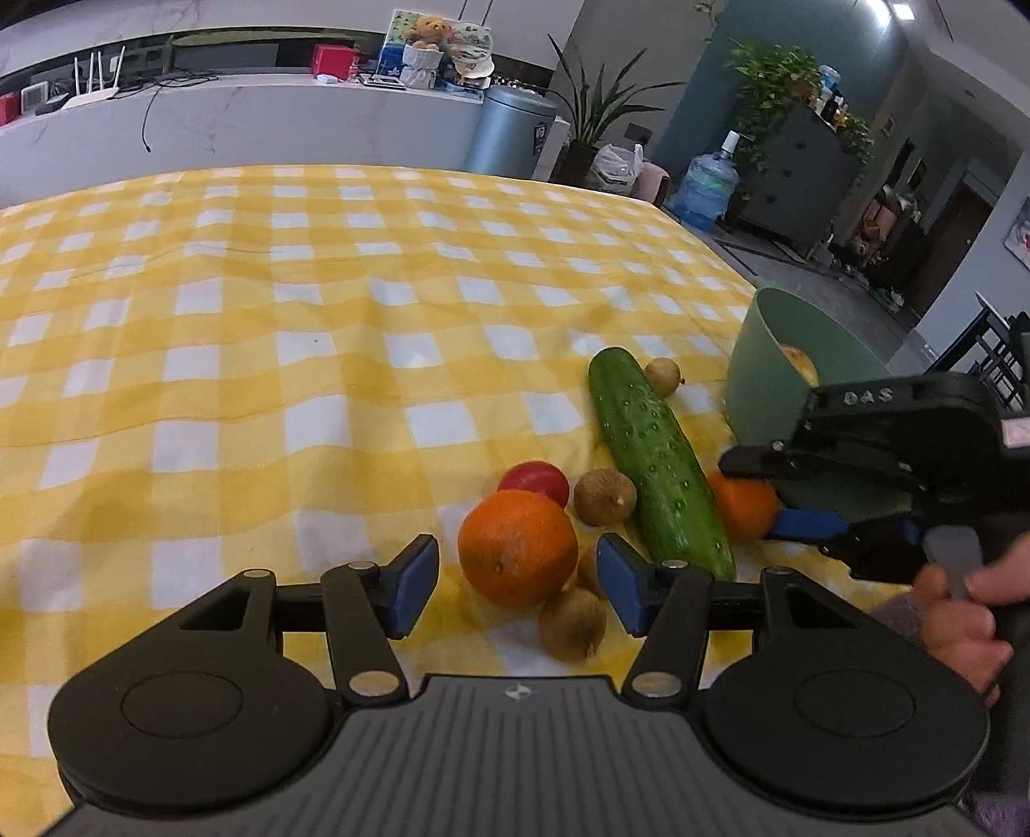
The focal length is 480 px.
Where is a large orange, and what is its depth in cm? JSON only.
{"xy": [516, 541], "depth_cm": 15.8}
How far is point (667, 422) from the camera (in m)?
0.231
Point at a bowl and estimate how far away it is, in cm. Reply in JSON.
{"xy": [767, 393], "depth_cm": 25.1}
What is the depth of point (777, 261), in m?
2.508
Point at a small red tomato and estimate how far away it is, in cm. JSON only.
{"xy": [541, 478], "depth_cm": 20.1}
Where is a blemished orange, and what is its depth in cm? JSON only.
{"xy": [749, 504], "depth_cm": 22.3}
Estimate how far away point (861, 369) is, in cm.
33.6
